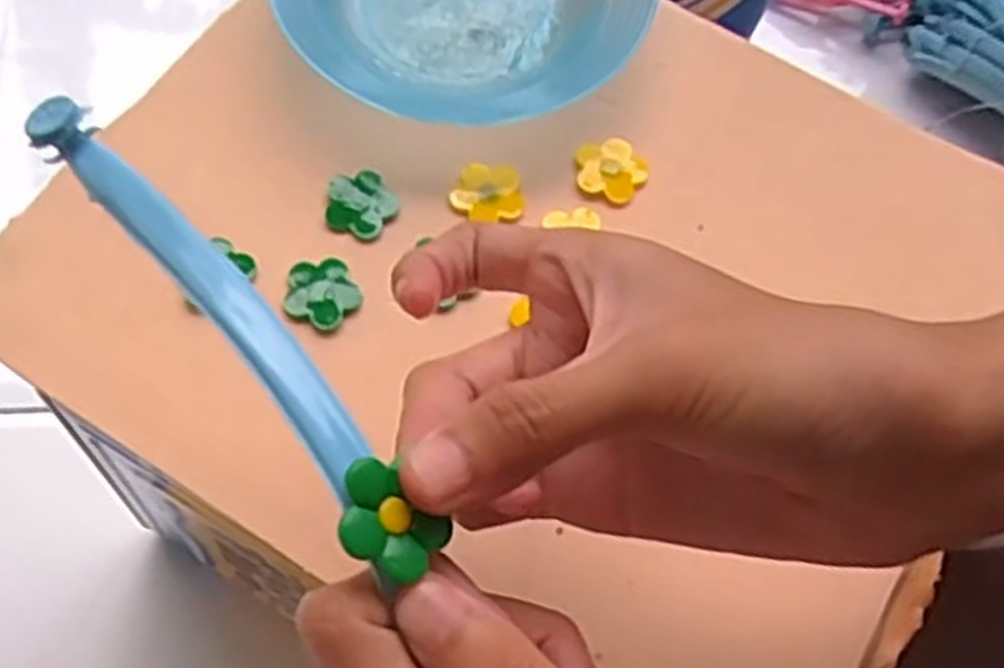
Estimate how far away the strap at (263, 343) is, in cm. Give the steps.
Edges: (40, 103), (427, 573)
Real size ~ 12.4 cm
Apparent size = sqrt((427 - 40)**2 + (573 - 103)**2) = 609 px
Focal length ~ 990 px
Depth = focal length * real size / apparent size = 990 * 12.4 / 609 = 20.2 cm
